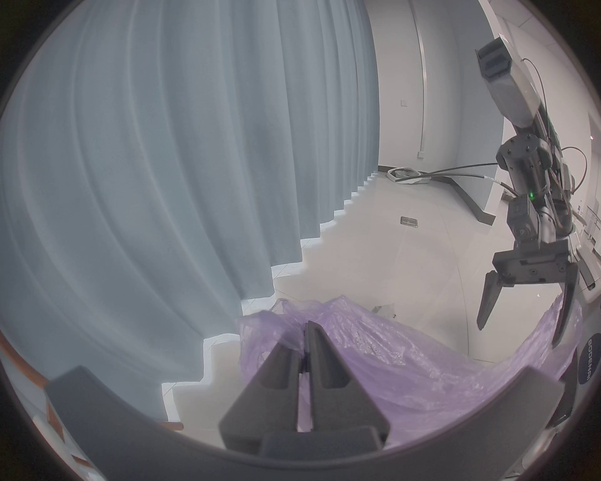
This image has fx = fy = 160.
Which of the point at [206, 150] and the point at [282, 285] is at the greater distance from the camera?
point at [282, 285]

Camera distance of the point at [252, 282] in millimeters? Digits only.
489

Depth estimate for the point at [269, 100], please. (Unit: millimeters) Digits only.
360

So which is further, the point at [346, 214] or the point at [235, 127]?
point at [346, 214]

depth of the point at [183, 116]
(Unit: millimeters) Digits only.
226

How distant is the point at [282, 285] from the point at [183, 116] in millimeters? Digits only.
612

